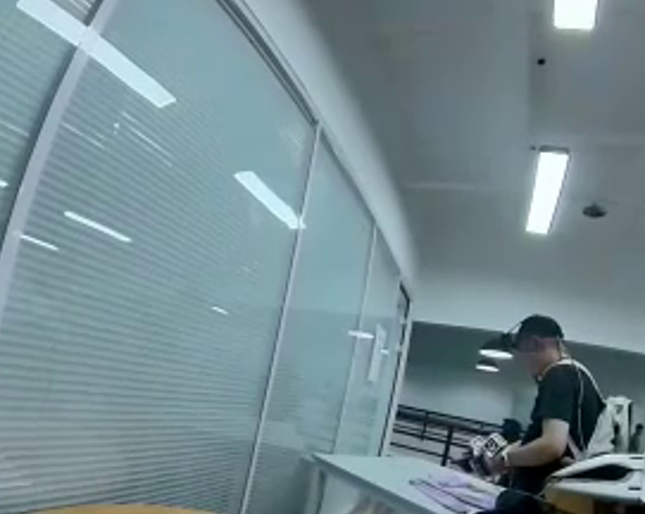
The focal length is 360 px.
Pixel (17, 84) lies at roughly 1.9 ft from the camera.
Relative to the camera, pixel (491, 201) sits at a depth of 13.1 ft.
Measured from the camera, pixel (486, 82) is 9.0 ft away.
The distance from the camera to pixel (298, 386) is 5.6 ft.
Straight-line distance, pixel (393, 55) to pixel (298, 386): 8.0 ft.
